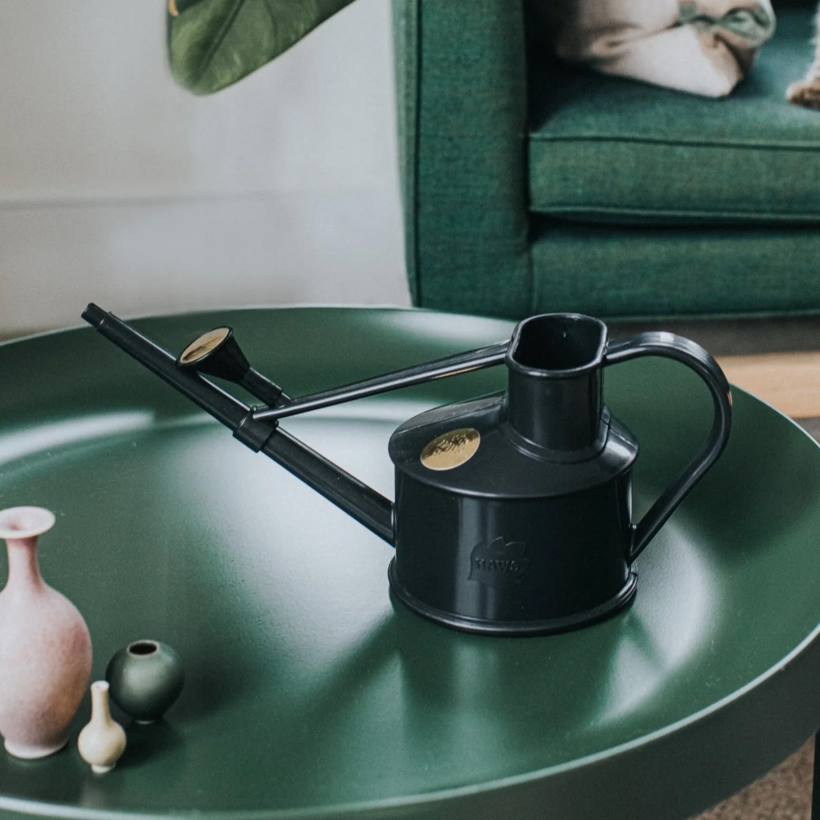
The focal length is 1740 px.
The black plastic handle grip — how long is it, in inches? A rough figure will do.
5 in
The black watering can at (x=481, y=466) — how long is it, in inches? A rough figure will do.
13 in
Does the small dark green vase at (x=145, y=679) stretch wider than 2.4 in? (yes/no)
no
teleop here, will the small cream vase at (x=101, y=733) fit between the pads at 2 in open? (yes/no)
yes
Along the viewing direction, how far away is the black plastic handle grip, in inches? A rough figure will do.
36 in
